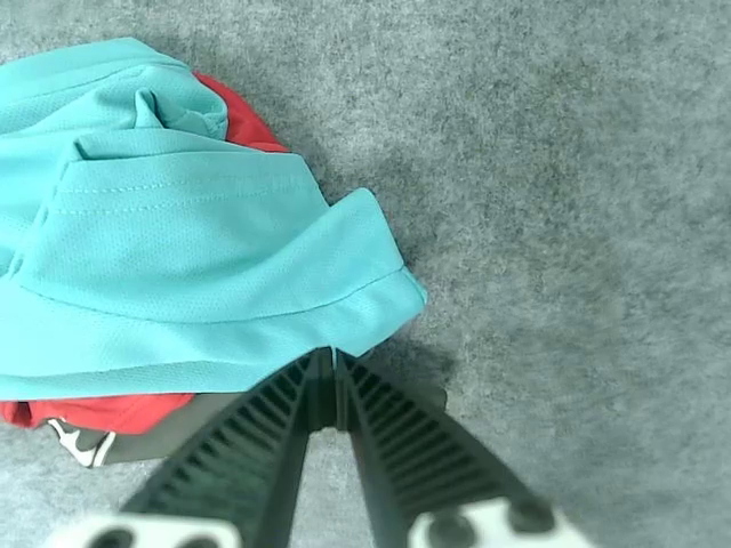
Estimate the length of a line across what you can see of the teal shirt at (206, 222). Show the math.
Real size ≈ 12.3 cm
Opposite edges: (200, 83), (215, 392)
Size in the image = sqrt((215 - 200)^2 + (392 - 83)^2) = 309 px
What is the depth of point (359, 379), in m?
0.12
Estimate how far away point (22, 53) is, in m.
0.26
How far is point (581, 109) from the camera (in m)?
0.25
